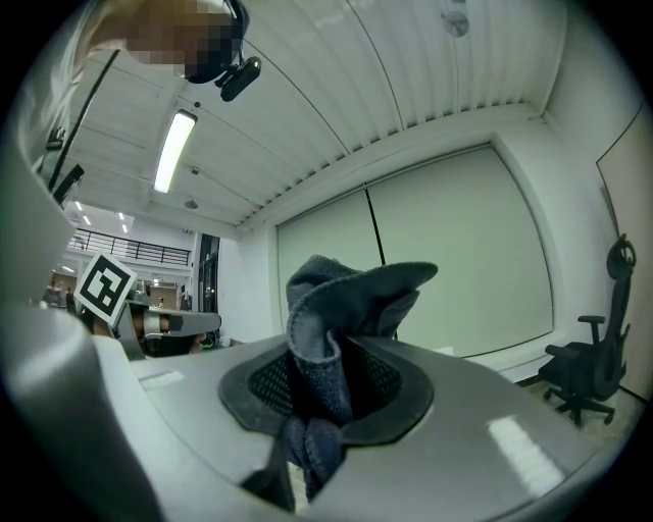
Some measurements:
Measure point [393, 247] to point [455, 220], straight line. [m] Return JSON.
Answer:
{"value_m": 0.678}
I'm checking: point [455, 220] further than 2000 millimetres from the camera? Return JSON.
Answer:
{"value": false}
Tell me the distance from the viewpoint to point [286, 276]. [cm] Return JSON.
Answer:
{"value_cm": 231.4}
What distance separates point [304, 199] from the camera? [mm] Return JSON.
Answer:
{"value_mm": 2067}
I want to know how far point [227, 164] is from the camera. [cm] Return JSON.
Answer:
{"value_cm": 147.6}
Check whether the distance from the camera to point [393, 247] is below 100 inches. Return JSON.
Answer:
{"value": true}
